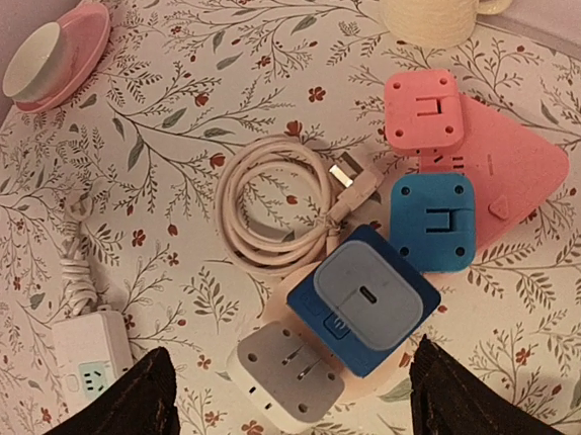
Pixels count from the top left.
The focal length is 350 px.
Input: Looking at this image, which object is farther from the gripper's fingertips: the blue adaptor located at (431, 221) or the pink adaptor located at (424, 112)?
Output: The pink adaptor.
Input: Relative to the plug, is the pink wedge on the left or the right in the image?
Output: Right.
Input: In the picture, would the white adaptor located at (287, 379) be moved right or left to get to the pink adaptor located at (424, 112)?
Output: Right.
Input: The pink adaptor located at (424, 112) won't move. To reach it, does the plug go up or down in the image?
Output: Up.
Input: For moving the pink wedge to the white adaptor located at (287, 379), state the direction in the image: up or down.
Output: Down.
